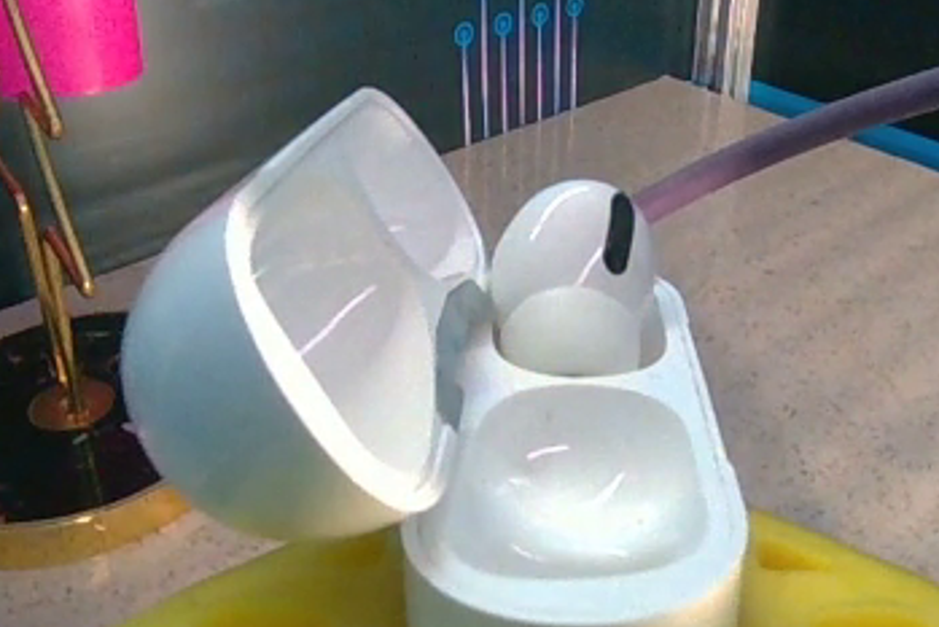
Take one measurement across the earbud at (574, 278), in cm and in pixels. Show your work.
Real span ~ 1.4 cm
Opposite edges: (491, 278), (655, 278)
Span in pixels = 655 - 491 = 164 px
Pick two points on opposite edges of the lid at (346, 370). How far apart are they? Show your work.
Real span ~ 2.1 cm
Opposite edges: (214, 208), (442, 487)
Span in pixels = sqrt((442 - 214)**2 + (487 - 208)**2) = 360 px
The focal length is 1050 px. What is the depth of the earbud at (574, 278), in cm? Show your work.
Depth = focal length * real span / span in pixels = 1050 * 1.4 / 164 = 9.0 cm
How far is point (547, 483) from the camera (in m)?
0.066
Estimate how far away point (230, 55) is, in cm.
62.5
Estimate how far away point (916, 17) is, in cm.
81.3
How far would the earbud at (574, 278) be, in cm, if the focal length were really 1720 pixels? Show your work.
Depth = focal length * real span / span in pixels = 1720 * 1.4 / 164 = 14.7 cm
